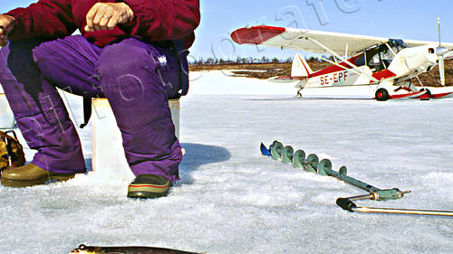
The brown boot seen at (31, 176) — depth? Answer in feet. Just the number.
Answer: 7
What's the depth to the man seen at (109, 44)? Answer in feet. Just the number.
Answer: 7
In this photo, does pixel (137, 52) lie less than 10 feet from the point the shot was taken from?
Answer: Yes.
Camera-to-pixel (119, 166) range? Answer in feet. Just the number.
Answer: 7
